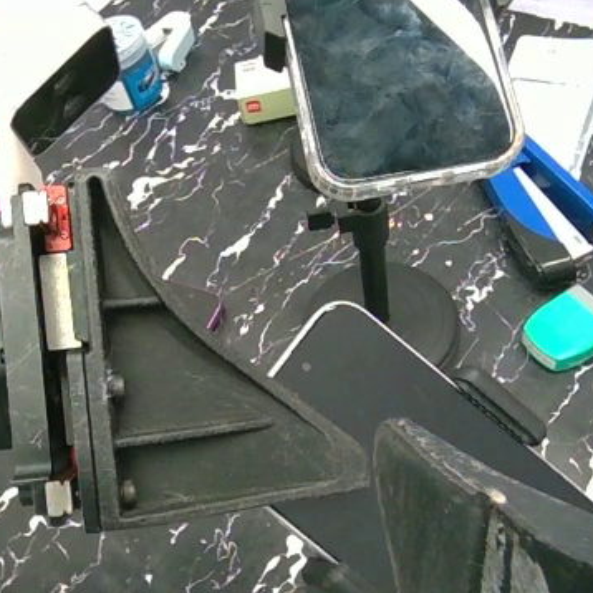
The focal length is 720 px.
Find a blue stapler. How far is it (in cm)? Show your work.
Position in the image: (564, 226)
Edges: (519, 256), (588, 189)
Apparent size = √((588 − 519)² + (256 − 189)²) = 96 px
Real size ≈ 6.8 cm
Distance = focal length × real size / apparent size = 720 × 6.8 / 96 = 51.0 cm
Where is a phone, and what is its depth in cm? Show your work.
Position in the image: (398, 63)
Edges: (291, 78), (497, 35)
Apparent size = √((497 − 291)² + (78 − 35)²) = 210 px
Real size ≈ 7.5 cm
Distance = focal length × real size / apparent size = 720 × 7.5 / 210 = 25.7 cm
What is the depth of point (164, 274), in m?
0.609
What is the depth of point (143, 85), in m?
0.713
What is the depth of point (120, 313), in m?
0.203
